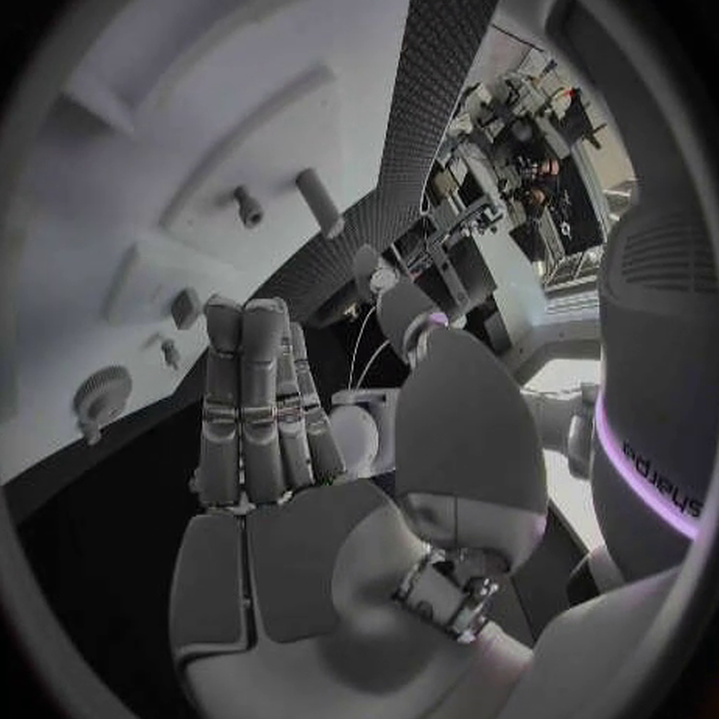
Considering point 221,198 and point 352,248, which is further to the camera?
point 352,248

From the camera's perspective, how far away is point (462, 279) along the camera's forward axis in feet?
3.86

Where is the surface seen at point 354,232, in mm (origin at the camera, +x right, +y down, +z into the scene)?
(-8, -171, 330)

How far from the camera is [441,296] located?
123.2 cm

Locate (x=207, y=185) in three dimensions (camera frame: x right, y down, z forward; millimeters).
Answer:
(-81, -76, 80)

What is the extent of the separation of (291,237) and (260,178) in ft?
0.31

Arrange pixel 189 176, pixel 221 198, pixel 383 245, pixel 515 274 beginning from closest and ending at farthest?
1. pixel 189 176
2. pixel 221 198
3. pixel 383 245
4. pixel 515 274

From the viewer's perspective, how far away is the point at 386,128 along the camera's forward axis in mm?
140

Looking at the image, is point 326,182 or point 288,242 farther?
point 288,242

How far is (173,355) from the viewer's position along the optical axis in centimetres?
14.0

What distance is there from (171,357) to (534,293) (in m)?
4.09

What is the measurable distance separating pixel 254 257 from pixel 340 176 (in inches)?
3.98

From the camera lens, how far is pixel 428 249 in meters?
1.14

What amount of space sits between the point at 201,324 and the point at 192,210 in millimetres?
141

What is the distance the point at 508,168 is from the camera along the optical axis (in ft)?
6.14

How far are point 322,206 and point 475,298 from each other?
1.29 meters

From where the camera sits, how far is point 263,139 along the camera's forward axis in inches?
3.24

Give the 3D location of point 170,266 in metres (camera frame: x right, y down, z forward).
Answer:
(-0.125, -0.050, 0.100)

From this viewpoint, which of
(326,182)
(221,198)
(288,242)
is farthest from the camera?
(288,242)

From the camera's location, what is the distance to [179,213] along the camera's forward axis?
78mm

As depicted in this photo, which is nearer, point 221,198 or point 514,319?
point 221,198

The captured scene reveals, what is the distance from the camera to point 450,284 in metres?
1.18
